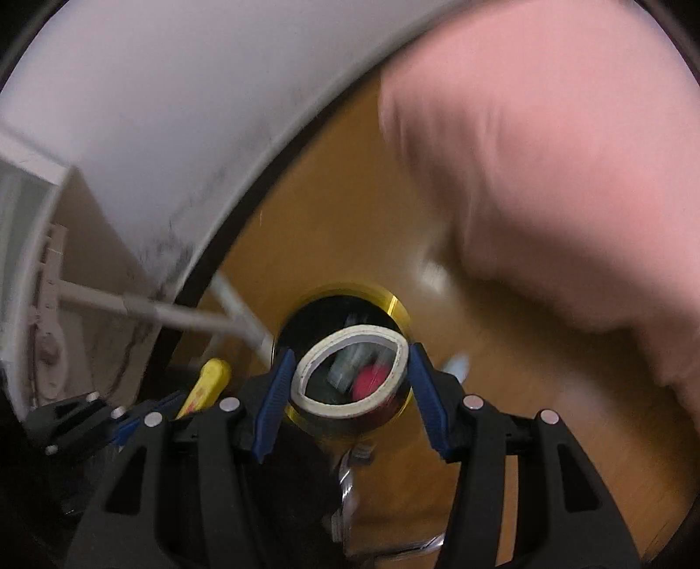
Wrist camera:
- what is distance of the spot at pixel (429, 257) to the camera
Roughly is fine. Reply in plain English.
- The spot at pixel (429, 257) appears at a camera distance of 62 cm.
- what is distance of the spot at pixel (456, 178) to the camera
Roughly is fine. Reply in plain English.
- The spot at pixel (456, 178) appears at a camera distance of 29 cm.
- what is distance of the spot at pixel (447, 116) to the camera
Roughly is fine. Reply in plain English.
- The spot at pixel (447, 116) appears at a camera distance of 25 cm.
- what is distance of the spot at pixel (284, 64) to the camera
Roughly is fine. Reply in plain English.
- The spot at pixel (284, 64) appears at a camera distance of 57 cm.
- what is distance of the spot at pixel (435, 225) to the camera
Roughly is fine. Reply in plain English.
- The spot at pixel (435, 225) appears at a camera distance of 63 cm.
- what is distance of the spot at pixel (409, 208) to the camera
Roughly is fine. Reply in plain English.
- The spot at pixel (409, 208) appears at a camera distance of 67 cm.
